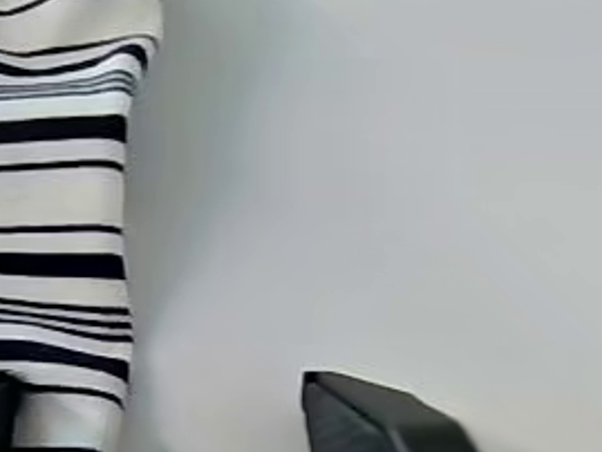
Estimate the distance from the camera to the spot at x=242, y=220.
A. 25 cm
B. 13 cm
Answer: B. 13 cm
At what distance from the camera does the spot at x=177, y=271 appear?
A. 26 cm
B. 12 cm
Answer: B. 12 cm
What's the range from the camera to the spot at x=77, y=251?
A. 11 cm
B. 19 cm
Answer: A. 11 cm
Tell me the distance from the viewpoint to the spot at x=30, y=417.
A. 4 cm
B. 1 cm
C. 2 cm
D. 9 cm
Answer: D. 9 cm
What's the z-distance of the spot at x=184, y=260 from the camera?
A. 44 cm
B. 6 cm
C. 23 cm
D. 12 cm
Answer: D. 12 cm
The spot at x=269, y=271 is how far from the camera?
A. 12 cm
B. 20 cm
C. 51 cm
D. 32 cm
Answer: A. 12 cm
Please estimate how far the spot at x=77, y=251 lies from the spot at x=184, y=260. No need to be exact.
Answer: 2 cm
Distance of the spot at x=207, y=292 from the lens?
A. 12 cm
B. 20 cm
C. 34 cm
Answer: A. 12 cm
